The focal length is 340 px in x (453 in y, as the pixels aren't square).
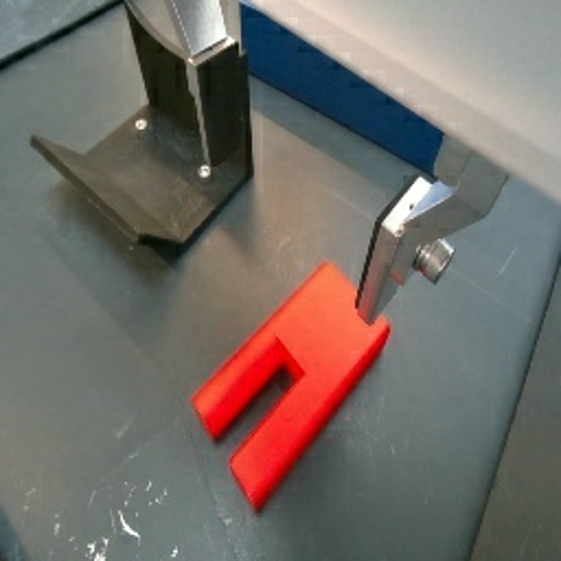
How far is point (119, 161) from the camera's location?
274 mm

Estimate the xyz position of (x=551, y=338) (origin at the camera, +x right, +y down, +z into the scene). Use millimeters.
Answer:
(156, 25, 191)

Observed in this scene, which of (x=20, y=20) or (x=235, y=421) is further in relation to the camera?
(x=20, y=20)

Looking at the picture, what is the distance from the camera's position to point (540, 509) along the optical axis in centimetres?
14.3

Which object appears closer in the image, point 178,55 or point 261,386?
point 261,386

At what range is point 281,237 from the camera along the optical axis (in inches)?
9.59

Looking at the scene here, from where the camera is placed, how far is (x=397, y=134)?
27.2cm

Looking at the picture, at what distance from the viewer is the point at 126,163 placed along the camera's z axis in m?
0.272

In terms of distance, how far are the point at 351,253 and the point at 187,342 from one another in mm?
118

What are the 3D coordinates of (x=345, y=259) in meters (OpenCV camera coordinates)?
(0.049, -0.011, 0.234)

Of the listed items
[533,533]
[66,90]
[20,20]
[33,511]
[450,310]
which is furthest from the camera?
[20,20]

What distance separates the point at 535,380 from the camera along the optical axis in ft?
0.593

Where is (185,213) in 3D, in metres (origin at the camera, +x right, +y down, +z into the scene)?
(-0.064, -0.036, 0.246)

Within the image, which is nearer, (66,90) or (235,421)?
(235,421)

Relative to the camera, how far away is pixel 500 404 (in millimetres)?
187

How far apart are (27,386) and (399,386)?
0.214 m

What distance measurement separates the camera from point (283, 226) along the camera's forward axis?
0.248 m

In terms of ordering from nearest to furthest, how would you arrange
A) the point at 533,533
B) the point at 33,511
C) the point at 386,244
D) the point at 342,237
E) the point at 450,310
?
1. the point at 386,244
2. the point at 533,533
3. the point at 33,511
4. the point at 450,310
5. the point at 342,237

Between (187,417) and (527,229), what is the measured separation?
251 millimetres

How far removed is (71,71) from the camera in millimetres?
350

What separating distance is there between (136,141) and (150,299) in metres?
0.120

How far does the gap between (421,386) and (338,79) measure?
19.4 cm

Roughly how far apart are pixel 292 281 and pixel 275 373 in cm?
5.1
